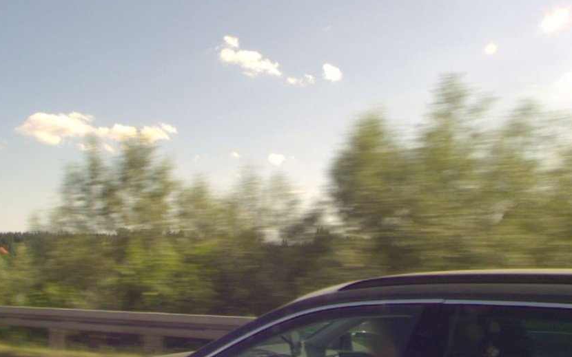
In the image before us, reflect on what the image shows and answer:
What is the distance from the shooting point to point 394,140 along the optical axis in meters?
15.3

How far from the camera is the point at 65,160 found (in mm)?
16803

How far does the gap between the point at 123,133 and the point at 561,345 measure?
1597 centimetres

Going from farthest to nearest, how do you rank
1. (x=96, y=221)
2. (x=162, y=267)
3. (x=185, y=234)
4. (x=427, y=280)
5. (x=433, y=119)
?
(x=96, y=221), (x=185, y=234), (x=433, y=119), (x=162, y=267), (x=427, y=280)

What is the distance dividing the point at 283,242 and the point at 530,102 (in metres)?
6.64

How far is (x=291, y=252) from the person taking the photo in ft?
51.2

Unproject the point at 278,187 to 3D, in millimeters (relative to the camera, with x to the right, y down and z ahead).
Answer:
(-205, 220, 16125)

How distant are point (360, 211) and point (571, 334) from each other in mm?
11349

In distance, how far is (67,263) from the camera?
1790cm

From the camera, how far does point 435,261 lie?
452 inches

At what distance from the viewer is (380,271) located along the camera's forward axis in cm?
1226

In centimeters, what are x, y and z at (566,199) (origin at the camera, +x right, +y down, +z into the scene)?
(459, 36, 1161)

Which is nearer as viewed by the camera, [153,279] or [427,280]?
[427,280]

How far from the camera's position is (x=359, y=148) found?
1385 cm

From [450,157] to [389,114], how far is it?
2960 mm

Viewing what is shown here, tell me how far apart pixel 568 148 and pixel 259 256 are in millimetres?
7157

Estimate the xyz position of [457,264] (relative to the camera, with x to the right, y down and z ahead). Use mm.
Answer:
(2915, 1441, 11807)

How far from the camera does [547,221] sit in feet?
37.4

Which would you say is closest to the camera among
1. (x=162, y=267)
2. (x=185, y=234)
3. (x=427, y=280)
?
(x=427, y=280)

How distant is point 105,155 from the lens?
56.0ft

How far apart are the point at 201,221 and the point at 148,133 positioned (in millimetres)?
3019

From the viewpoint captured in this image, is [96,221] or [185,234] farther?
[96,221]

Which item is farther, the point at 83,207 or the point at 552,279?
the point at 83,207
